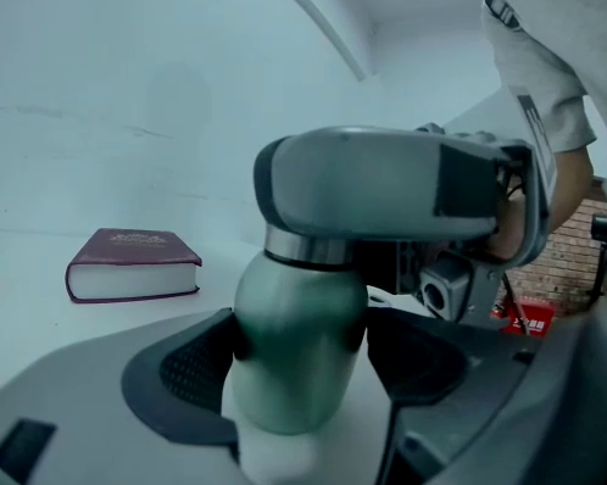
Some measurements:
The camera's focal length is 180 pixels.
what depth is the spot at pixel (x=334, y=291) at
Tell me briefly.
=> 3.5 inches from the camera.
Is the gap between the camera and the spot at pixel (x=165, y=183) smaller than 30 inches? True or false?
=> true
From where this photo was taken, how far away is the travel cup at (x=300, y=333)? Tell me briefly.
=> Roughly 3.3 inches.
